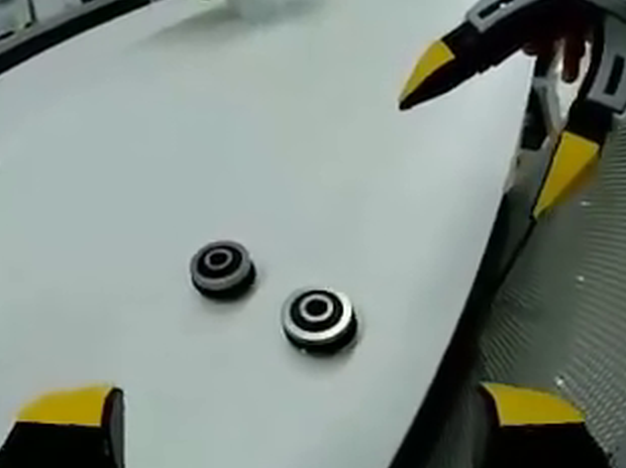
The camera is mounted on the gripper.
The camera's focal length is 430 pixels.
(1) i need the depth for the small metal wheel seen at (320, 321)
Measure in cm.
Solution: 23 cm
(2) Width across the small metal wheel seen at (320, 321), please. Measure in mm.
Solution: 42 mm
